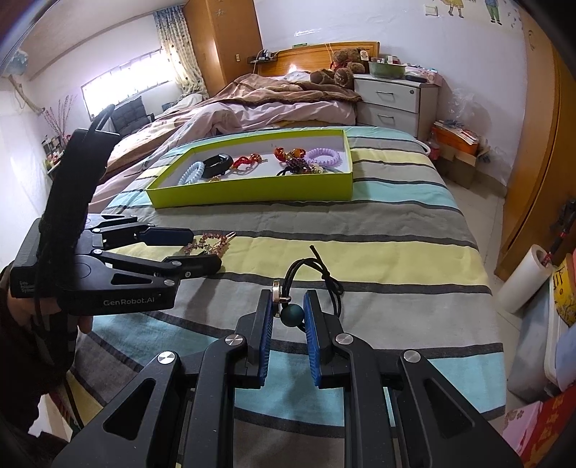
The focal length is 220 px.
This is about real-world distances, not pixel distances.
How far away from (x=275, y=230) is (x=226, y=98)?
0.920 meters

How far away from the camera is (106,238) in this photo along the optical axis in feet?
0.474

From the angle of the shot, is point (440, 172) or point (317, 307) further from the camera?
point (440, 172)

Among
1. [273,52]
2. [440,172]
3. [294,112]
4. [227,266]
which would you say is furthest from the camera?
[273,52]

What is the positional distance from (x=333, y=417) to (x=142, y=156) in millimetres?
1011

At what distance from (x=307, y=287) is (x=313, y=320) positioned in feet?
0.230

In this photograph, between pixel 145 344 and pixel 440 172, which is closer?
pixel 145 344

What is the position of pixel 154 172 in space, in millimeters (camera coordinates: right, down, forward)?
(-286, -151, 405)

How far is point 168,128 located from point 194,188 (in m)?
1.231

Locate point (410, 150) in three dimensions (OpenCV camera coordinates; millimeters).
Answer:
(205, -150, 301)

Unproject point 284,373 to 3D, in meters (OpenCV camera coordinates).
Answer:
(-0.001, 0.080, 0.118)

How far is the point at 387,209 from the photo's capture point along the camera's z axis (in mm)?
207

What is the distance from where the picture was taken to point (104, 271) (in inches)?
3.87

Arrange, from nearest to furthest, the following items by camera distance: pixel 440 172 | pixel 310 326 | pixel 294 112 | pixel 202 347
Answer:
pixel 310 326, pixel 202 347, pixel 294 112, pixel 440 172

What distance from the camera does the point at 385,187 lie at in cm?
23.5

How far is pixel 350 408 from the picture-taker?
0.168ft

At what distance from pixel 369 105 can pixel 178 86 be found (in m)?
2.494

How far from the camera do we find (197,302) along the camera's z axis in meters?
0.165

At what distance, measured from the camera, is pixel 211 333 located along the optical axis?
0.143 meters

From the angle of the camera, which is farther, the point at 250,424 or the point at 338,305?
the point at 338,305

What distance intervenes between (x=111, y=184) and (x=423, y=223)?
0.840 metres

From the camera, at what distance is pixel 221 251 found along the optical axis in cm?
20.4

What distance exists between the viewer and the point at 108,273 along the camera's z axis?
3.89 inches
